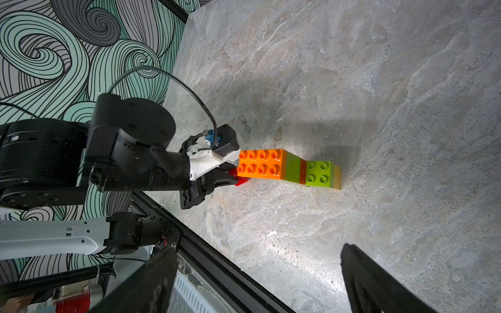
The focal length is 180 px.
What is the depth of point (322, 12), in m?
0.333
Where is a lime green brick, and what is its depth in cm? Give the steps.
Position in the image: (322, 171)
Opposite edges: (322, 186), (325, 161)
Apparent size = √((325 − 322)² + (186 − 161)²) = 25 px
True size ≈ 3.0 cm
Distance from the camera = focal length × true size / apparent size = 180 × 3.0 / 25 = 21.6 cm
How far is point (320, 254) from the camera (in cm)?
26.1
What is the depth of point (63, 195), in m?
0.193
